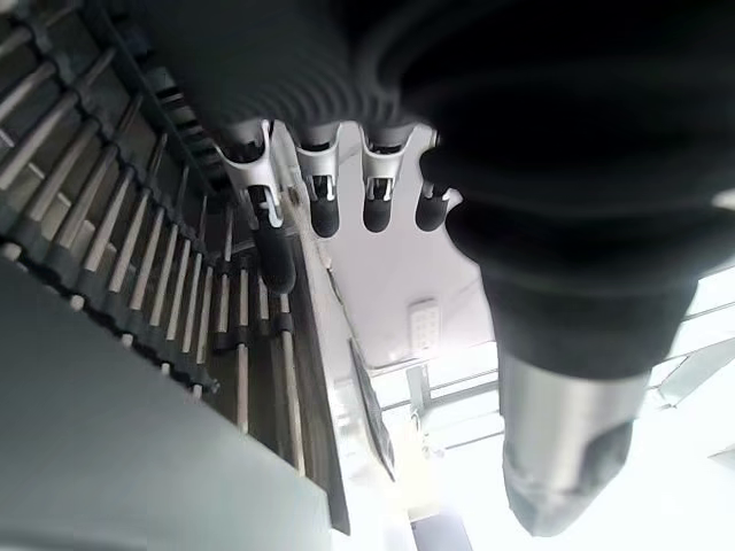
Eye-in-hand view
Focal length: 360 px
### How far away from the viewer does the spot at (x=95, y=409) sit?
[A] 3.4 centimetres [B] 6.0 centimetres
B

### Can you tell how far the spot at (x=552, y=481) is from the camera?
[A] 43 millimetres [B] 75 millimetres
B

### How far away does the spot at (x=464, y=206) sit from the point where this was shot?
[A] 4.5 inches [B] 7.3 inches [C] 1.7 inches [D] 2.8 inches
D

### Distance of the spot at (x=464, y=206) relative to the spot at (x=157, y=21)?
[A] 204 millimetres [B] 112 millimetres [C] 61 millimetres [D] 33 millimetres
C

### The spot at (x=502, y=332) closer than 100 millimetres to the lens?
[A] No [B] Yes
B

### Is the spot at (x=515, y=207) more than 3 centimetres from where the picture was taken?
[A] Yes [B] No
A

